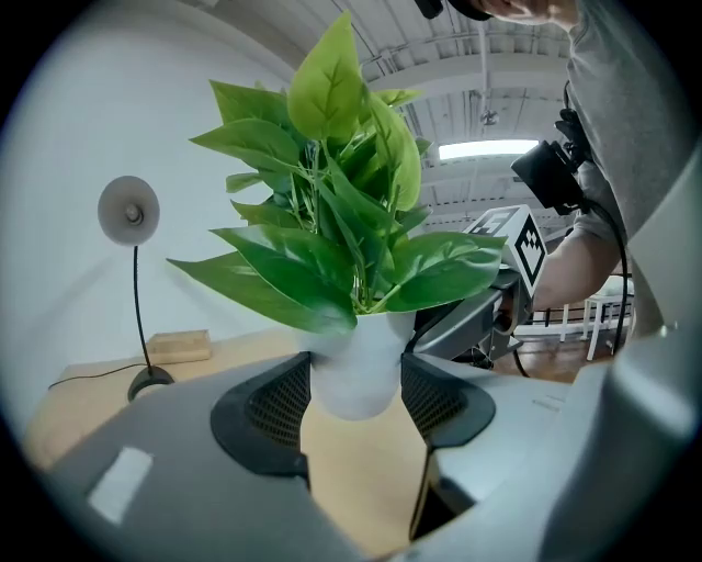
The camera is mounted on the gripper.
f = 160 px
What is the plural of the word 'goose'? Geese
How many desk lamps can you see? There is one desk lamp.
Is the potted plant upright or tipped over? The potted plant is upright.
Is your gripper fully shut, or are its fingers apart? Your gripper is partly open, with its fingers apart on either side of a white pot.
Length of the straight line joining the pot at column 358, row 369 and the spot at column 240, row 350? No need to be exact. Best guess: 64 centimeters.
